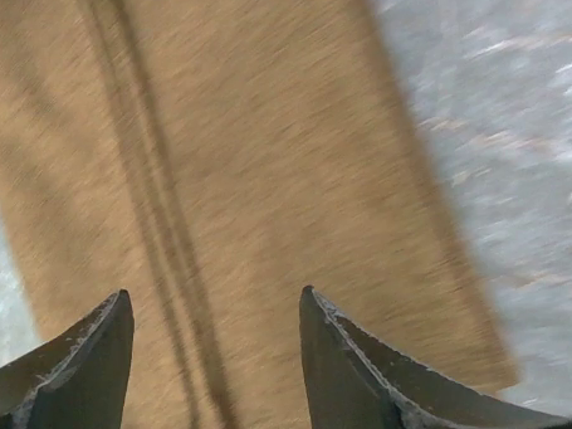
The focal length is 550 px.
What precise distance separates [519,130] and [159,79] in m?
0.14

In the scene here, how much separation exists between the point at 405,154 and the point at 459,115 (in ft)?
0.08

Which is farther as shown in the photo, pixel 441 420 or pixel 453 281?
pixel 453 281

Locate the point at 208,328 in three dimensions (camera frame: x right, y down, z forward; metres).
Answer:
(-0.032, 0.046, 0.215)

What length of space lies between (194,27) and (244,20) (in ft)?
0.07

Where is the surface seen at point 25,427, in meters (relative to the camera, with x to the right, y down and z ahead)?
(-0.032, 0.026, 0.062)

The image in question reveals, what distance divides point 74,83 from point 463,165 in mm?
157

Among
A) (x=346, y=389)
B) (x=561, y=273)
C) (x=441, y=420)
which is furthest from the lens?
(x=561, y=273)

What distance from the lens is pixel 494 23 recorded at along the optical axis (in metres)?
0.21

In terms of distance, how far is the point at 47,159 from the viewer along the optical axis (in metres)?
0.22

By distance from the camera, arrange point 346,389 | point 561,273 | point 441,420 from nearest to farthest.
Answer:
point 441,420
point 346,389
point 561,273

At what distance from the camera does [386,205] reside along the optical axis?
0.21m

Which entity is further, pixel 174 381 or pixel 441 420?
pixel 174 381

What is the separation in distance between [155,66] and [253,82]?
0.04 meters

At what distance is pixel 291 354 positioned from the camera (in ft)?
0.70

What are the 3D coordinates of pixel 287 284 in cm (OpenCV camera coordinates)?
(0.0, 2.8, 21.4)

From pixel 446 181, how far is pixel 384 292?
47 mm

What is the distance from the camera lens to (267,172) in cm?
21.5

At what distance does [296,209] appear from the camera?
214mm

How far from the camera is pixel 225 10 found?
0.21 m

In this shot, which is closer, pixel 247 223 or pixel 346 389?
pixel 346 389

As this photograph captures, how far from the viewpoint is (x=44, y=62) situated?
0.22 m

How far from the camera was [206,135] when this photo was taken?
0.715ft
